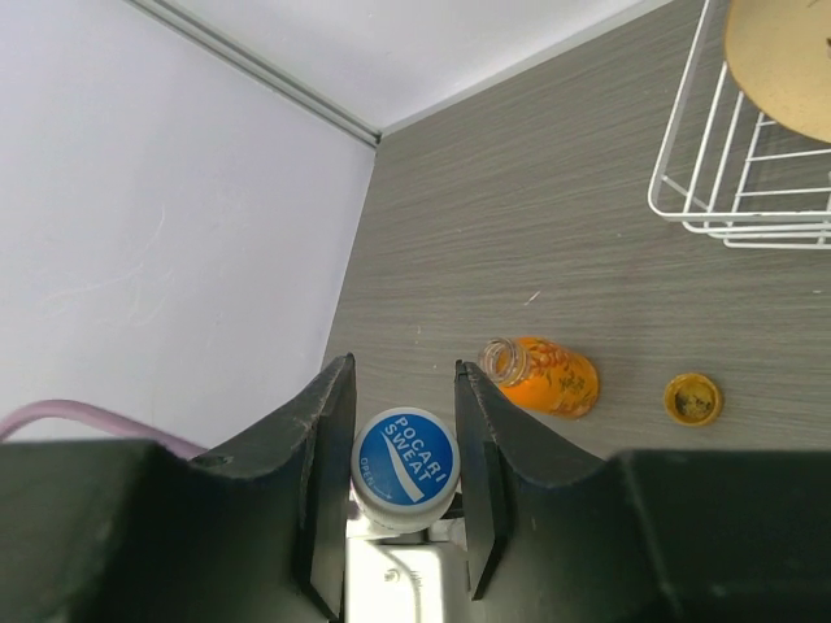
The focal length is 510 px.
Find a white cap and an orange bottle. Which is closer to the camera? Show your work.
White cap: at (405, 453), depth: about 13.1 cm
Orange bottle: at (543, 377), depth: about 41.7 cm
Depths: 13.1 < 41.7
Answer: white cap
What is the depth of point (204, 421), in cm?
81.4
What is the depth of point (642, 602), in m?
0.039
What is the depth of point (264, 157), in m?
0.875
